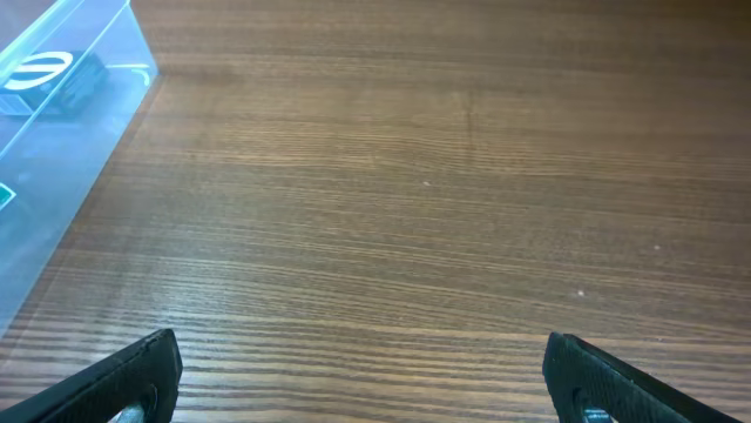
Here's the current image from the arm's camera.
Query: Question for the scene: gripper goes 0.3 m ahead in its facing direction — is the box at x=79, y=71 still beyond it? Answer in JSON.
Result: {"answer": false}
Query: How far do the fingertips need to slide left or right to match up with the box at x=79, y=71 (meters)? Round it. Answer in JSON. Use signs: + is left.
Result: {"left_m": 0.20}
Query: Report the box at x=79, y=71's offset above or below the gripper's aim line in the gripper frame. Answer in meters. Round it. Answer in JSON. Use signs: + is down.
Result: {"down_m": -0.05}
